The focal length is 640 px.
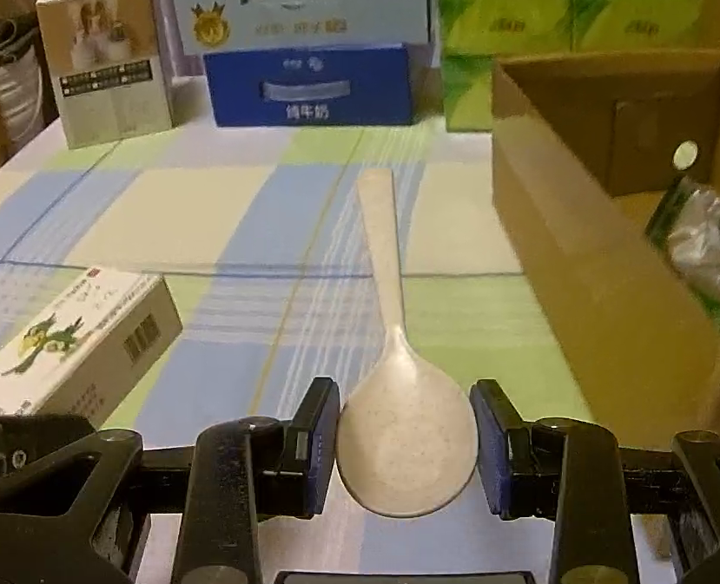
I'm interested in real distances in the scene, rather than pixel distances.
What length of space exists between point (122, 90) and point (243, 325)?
1.286 ft

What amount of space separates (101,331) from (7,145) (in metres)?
1.519

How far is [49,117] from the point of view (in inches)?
66.21

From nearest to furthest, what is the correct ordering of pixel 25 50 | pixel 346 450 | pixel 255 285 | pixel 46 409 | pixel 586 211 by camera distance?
pixel 346 450, pixel 46 409, pixel 586 211, pixel 255 285, pixel 25 50

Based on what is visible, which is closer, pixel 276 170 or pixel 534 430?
pixel 534 430

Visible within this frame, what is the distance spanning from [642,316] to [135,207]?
0.469 m

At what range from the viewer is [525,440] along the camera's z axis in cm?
10.0

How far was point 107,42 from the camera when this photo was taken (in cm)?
63.2

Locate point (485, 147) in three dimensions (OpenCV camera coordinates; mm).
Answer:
(121, -139, 609)

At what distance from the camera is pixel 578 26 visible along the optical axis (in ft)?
1.792

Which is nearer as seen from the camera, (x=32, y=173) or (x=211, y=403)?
(x=211, y=403)

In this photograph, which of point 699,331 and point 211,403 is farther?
point 211,403

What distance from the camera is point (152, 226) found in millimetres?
547

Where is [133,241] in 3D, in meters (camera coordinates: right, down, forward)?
(-0.193, -0.040, 0.529)

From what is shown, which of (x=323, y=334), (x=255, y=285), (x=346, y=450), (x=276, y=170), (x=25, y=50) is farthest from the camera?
(x=25, y=50)

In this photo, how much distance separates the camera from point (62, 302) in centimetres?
22.7

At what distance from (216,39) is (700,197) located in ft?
1.652

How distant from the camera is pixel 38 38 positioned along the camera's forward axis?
59.32 inches

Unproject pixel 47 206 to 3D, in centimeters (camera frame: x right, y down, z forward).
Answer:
(-31.4, -7.9, 59.4)

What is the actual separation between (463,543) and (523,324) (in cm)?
16.5

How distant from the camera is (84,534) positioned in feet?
0.213

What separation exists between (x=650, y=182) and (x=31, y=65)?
157.0 cm

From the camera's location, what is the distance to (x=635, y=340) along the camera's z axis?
0.843 ft
